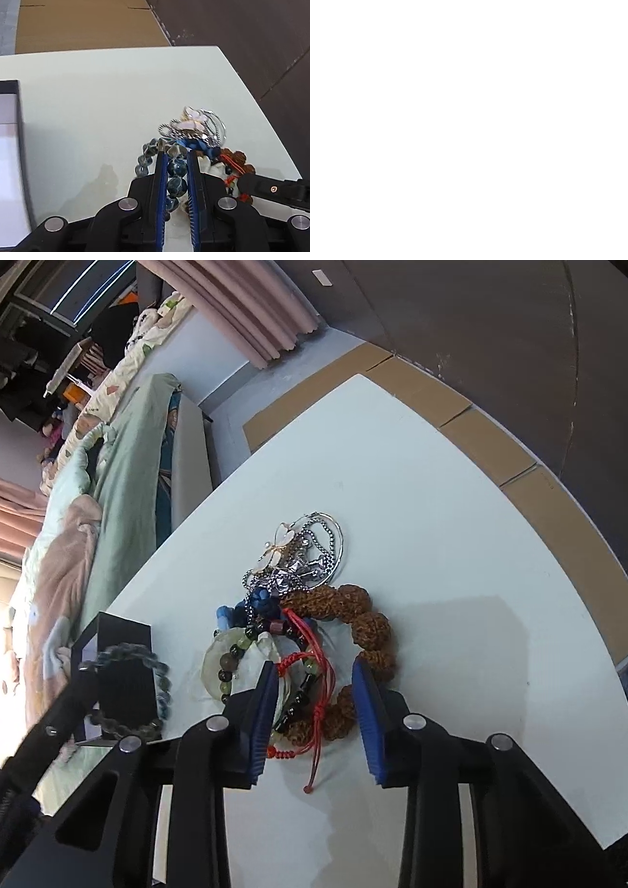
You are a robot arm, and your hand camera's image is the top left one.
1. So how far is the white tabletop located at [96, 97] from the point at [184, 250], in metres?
Around 0.17 metres, point to point.
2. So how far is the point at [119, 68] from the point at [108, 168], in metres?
Around 0.12 metres, point to point.
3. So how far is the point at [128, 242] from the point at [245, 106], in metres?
Around 0.29 metres, point to point.
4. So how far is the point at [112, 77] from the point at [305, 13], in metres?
Around 0.58 metres, point to point.
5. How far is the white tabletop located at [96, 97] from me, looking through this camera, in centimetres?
The camera is 25 centimetres from the white tabletop located at [96, 97].
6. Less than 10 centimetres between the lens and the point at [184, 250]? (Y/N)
N
